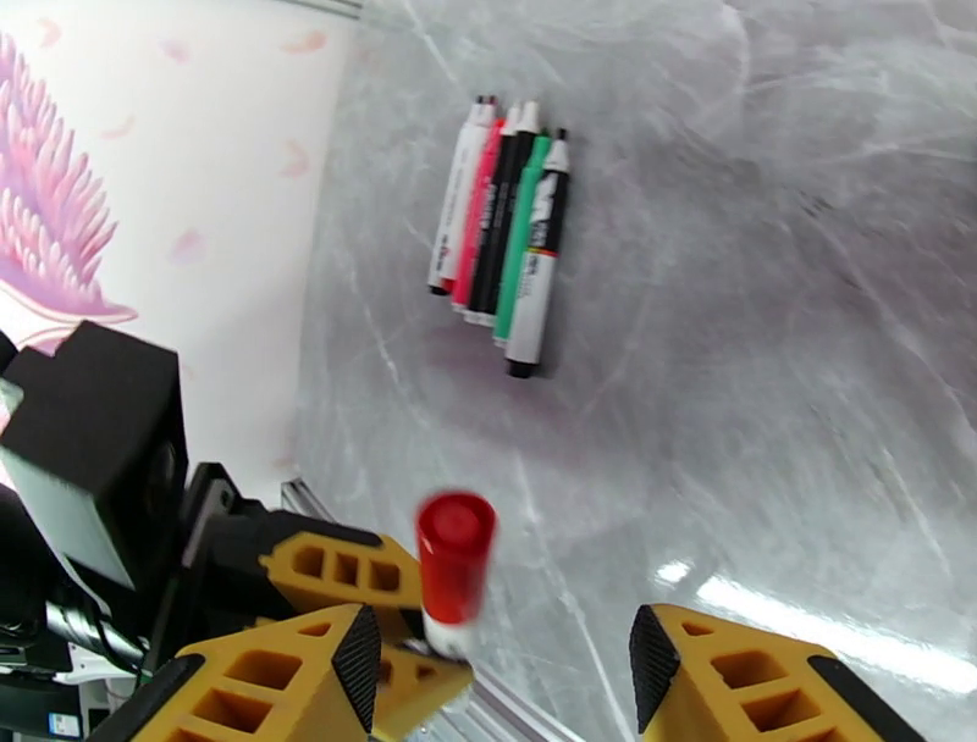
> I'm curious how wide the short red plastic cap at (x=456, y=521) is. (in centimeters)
About 1.4 cm across.
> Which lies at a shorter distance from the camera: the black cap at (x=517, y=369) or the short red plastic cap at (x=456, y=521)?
The short red plastic cap, it seems.
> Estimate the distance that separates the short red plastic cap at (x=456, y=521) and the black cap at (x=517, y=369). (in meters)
Around 0.170 m, point to point.
